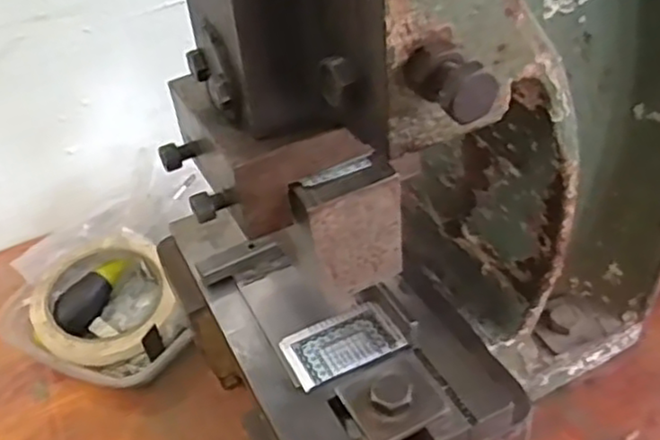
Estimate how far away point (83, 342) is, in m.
0.47
